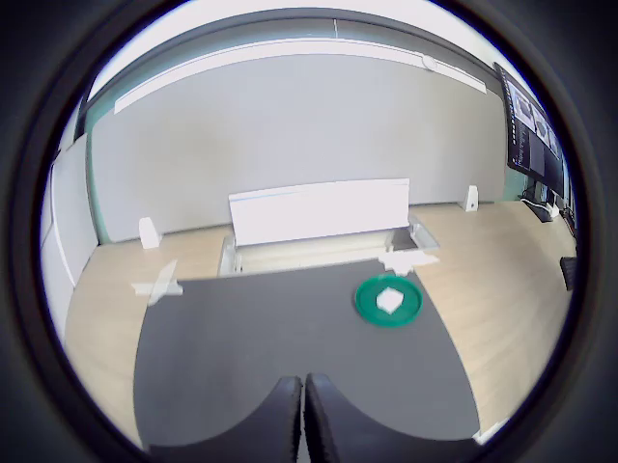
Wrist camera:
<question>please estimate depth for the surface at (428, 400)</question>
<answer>Approx. 19.0 cm.</answer>
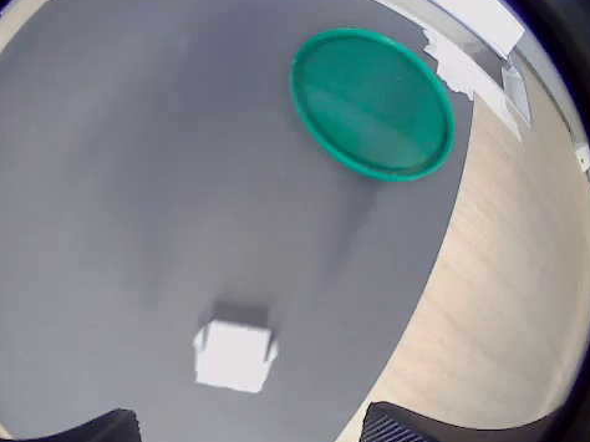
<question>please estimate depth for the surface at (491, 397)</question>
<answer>Approx. 14.4 cm.</answer>
